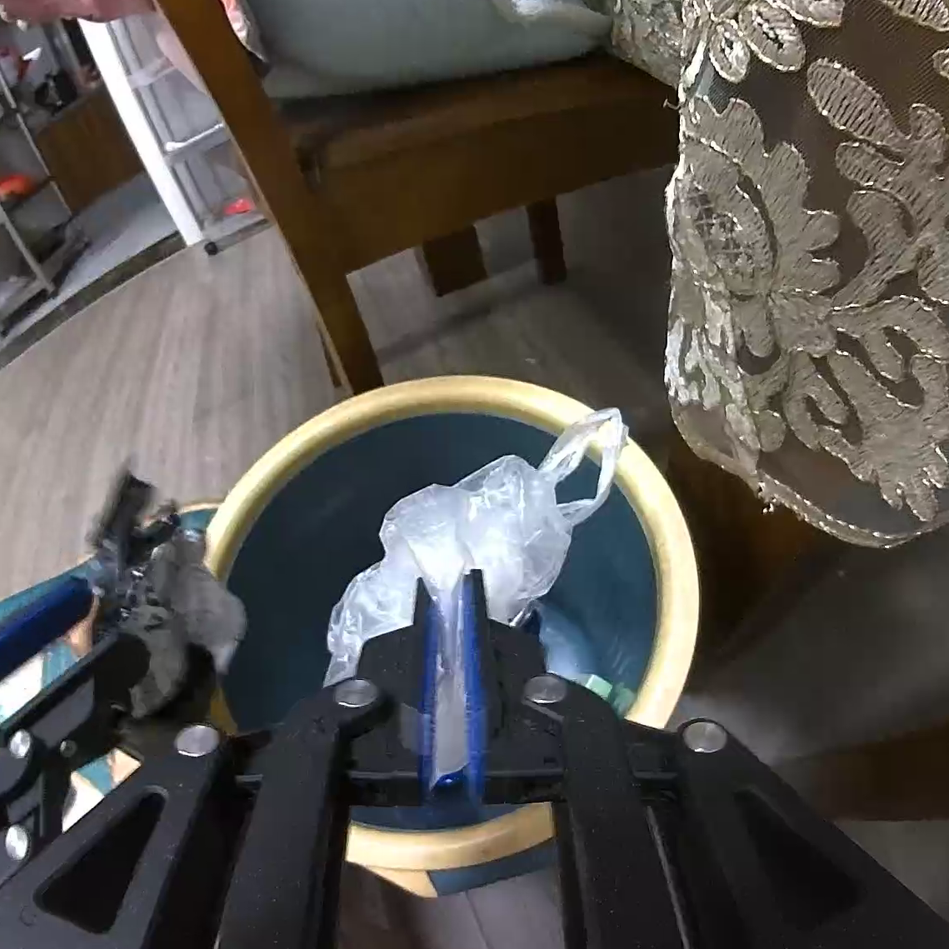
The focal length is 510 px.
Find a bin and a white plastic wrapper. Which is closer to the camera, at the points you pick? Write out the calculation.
Bin: at (291, 533), depth ≈ 31.1 cm
White plastic wrapper: at (499, 521), depth ≈ 13.7 cm
Comparison: 13.7 < 31.1
Closer: white plastic wrapper
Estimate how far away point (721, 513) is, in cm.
22.1
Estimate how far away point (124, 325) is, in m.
1.114
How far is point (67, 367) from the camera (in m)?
1.083
